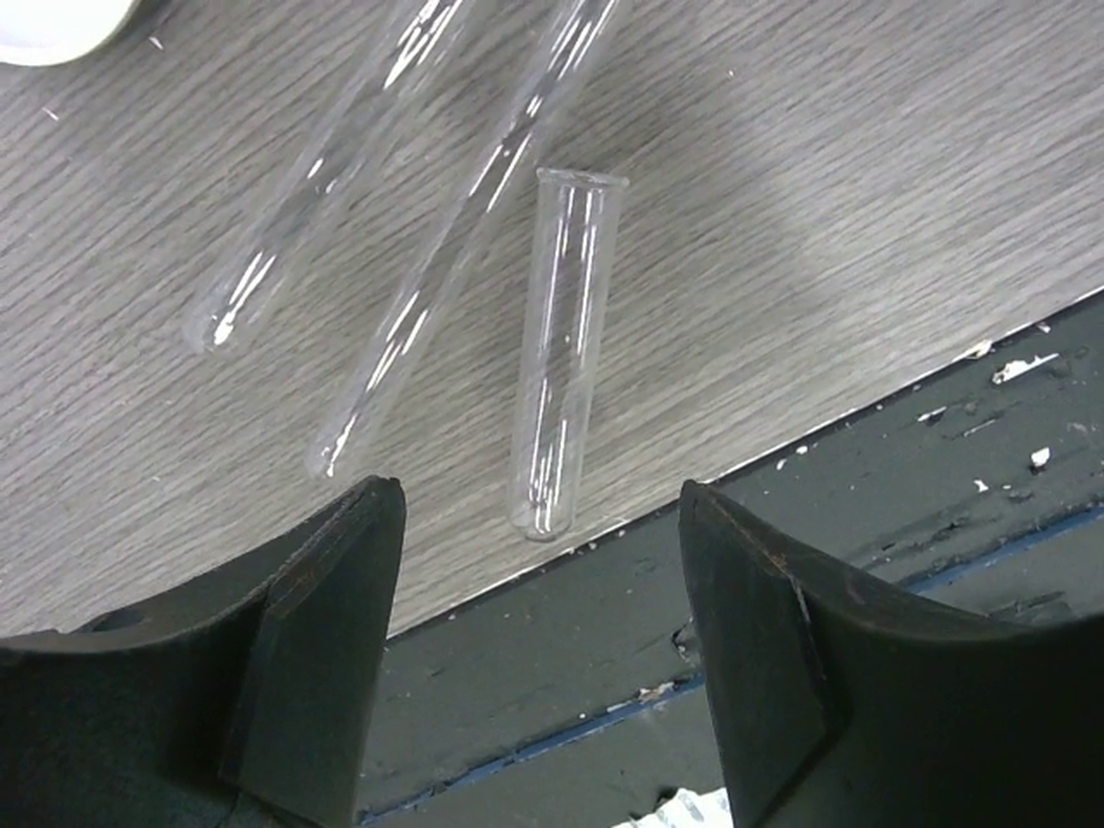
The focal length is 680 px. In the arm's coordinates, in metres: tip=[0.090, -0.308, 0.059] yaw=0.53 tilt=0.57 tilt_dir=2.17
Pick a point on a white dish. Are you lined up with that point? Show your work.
White dish: pixel (43, 33)
Going straight down, the gripper lands at: (546, 431)
Gap right in the image ≈ -0.110 m
Gap up in the image ≈ 0.098 m
Image right, in the arm's axes = (cos(yaw), sin(yaw)) = (cos(0.53), sin(0.53)) = (0.863, 0.506)
Image up, in the arm's axes = (-sin(yaw), cos(yaw)) = (-0.506, 0.863)
Move = gap right × image right + gap up × image up = -0.110 × (0.863, 0.506) + 0.098 × (-0.506, 0.863) = (-0.145, 0.029) m
New position = tip + move = (0.090, -0.308) + (-0.145, 0.029) = (-0.055, -0.279) m
Distance to move = √((-0.145)² + 0.029²) = 0.148 m
Lined up (within 0.02 m)? 0.148 ≥ 0.02, so no
